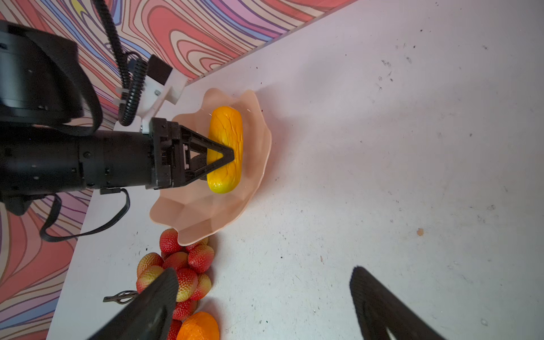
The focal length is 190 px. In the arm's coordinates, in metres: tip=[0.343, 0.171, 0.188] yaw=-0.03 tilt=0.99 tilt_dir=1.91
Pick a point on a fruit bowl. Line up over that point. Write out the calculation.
Fruit bowl: at (195, 210)
Going straight down, the gripper lands at: (329, 267)
Offset right in the image ~ -0.213 m
Offset up in the image ~ 0.085 m
Image right, in the arm's axes = (cos(yaw), sin(yaw)) = (cos(-0.03), sin(-0.03)) = (1.000, -0.030)
Image up, in the arm's axes = (-sin(yaw), cos(yaw)) = (0.030, 1.000)
Move = offset right * image right + offset up * image up = -0.213 * (1.000, -0.030) + 0.085 * (0.030, 1.000) = (-0.210, 0.091) m
New position = tip + move = (0.343, 0.171) + (-0.210, 0.091) = (0.133, 0.262) m
Distance to move = sqrt((-0.210)**2 + 0.091**2) = 0.229 m
Lined up to begin with (within 0.02 m)? 0.229 >= 0.02, so no
